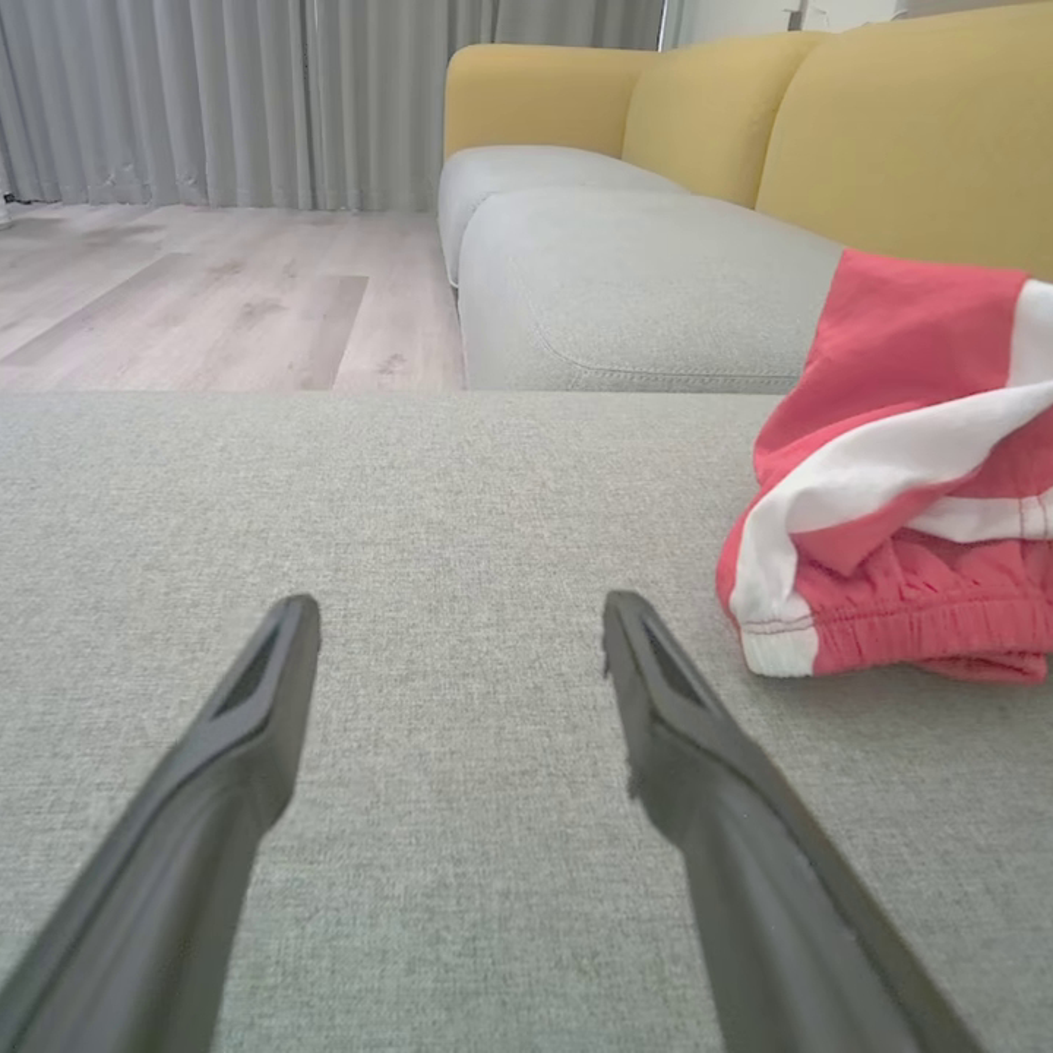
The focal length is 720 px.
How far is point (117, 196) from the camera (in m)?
3.334
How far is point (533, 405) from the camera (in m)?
0.399
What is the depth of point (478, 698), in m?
0.201
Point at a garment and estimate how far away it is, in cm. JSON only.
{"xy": [1006, 514], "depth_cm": 19.2}
